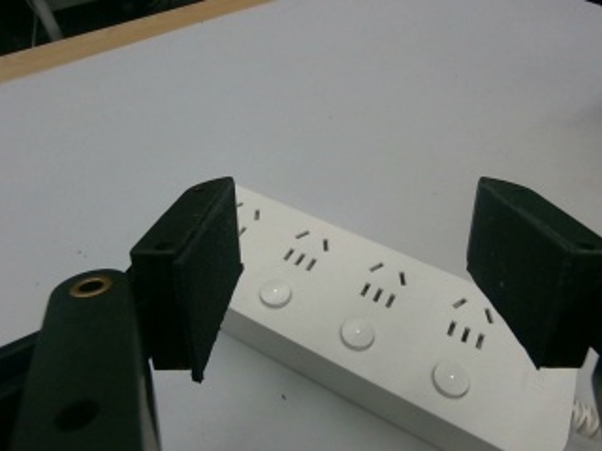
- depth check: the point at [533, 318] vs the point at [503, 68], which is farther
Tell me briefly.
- The point at [503, 68], I'd say.
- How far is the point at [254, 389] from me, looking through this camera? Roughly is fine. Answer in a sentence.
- The point at [254, 389] sits about 19 centimeters away.
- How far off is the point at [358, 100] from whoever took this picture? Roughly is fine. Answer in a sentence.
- It's roughly 35 centimeters from the lens.
